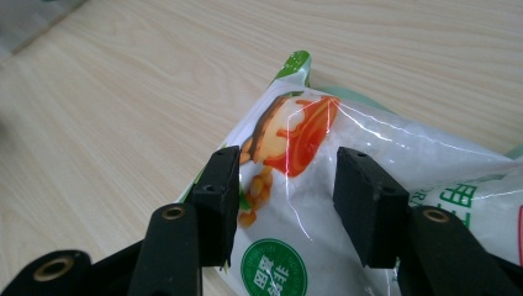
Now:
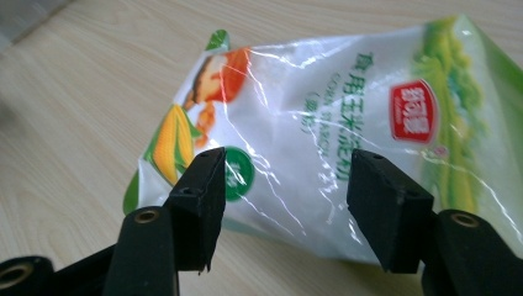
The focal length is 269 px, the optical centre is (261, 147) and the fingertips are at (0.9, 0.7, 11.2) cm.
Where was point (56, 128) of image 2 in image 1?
[46, 143]
